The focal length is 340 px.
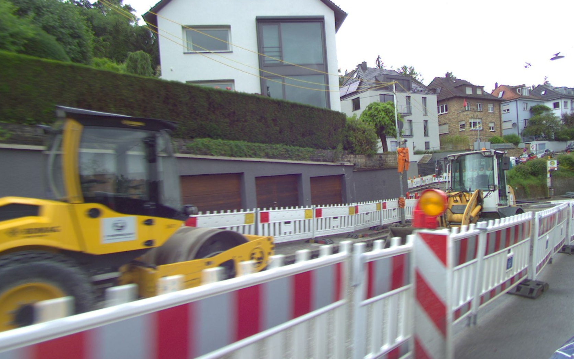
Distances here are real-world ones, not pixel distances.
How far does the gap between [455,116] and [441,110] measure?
8.97ft

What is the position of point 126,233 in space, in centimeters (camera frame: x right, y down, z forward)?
(-204, 67, 439)

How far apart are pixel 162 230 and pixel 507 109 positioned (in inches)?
2860

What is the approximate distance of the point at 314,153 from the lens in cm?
1355

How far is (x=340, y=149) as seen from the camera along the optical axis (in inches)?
578

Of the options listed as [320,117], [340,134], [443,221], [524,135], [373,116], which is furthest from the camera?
[524,135]

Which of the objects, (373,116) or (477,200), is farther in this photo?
(373,116)

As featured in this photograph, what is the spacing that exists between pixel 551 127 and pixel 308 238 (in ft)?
209

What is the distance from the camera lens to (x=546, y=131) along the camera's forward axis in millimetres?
57285

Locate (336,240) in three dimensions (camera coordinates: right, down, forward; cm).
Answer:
(158, 184, 1069)

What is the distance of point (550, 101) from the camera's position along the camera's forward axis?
69047 mm

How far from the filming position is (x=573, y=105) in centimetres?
6810

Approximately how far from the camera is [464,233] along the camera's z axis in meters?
7.39

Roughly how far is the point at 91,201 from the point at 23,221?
699mm

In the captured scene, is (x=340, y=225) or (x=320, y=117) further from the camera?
(x=320, y=117)

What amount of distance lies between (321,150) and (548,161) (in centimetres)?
3246

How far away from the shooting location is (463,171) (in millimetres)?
10707

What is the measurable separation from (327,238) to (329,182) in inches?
162

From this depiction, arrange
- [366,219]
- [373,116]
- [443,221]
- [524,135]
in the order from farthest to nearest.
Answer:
[524,135] → [373,116] → [366,219] → [443,221]

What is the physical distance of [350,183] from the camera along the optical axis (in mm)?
14562

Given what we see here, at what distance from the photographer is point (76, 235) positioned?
157 inches

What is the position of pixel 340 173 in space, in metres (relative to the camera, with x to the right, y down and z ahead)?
(2.31, -0.24, 14.56)

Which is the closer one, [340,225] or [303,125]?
[340,225]
